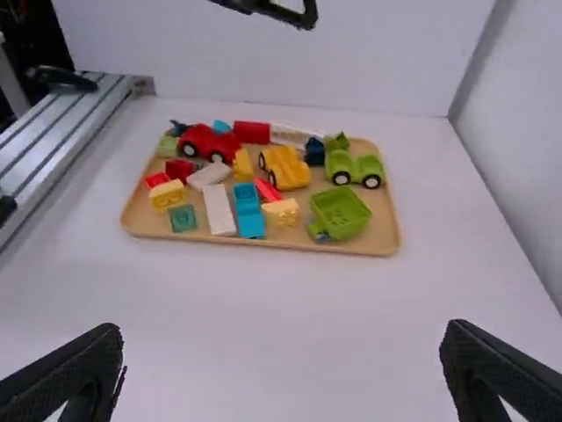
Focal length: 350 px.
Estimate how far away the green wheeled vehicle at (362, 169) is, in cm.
55.2
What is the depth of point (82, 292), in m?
0.390
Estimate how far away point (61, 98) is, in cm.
63.7
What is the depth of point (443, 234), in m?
0.492
